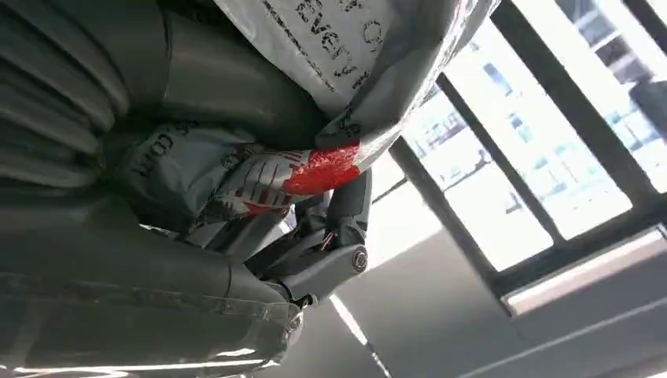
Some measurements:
From the viewpoint of this photo, pixel (405, 269) is 371 centimeters away.
Judging by eye, pixel (426, 246) is 358 centimeters from the camera.
When pixel (447, 77) and pixel (374, 341) are compared by camera distance, the farther is pixel (374, 341).
Pixel (414, 209) appears at a camera distance of 361 centimeters.
Pixel (648, 167) and pixel (426, 246) are 194 centimeters apart.
The estimated distance from pixel (447, 77) to pixel (414, 209) is 136 centimeters.
A string stretched from pixel (587, 308) to pixel (374, 341) would measure 215 centimeters.
